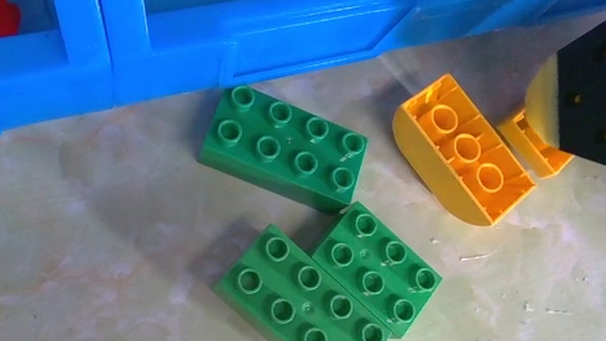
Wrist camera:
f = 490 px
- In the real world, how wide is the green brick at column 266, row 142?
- 3.5cm
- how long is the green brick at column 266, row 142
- 6.2cm
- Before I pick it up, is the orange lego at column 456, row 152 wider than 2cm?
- Yes
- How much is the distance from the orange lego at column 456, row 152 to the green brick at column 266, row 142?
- 8.5cm
